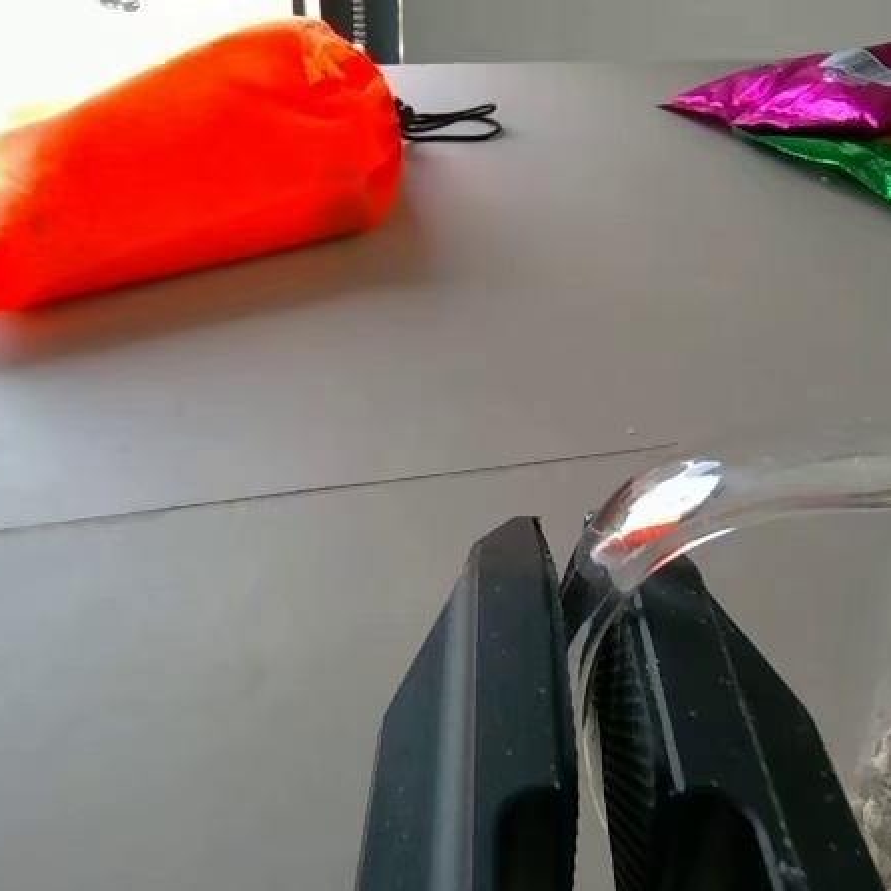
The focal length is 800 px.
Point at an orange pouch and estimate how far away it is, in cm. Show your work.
Location: (255, 145)
Opposite edges: (144, 73), (188, 267)
Span in pixels = √((188 - 144)² + (267 - 73)²) = 199 px
True span ≈ 6.6 cm
Distance from the camera = focal length × true span / span in pixels = 800 × 6.6 / 199 = 26.5 cm
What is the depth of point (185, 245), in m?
0.268
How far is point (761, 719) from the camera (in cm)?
6.4
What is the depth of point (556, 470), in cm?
21.5
